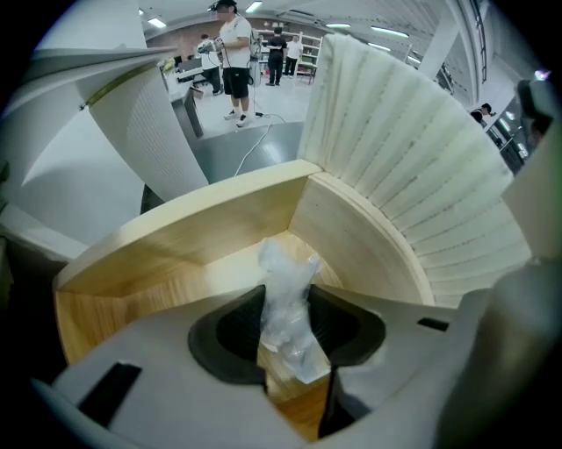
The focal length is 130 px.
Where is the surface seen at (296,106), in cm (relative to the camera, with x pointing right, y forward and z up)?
(26.4, 202.9, 220.8)

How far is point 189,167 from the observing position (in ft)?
1.76

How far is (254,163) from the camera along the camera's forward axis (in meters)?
0.90

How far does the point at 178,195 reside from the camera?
1.841 ft

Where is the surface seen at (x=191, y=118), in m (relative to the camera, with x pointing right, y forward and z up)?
(-1.123, 1.195, 1.290)

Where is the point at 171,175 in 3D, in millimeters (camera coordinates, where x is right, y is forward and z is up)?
(-490, 467, 207)

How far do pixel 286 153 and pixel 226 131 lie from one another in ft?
3.87

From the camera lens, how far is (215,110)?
178.4cm

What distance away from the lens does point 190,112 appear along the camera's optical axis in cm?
112.6

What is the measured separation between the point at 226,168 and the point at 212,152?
27.3 centimetres

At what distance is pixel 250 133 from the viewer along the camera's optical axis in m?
1.07

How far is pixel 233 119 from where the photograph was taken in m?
1.65

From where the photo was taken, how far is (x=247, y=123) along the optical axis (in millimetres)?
1622

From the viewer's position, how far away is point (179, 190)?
1.794 ft
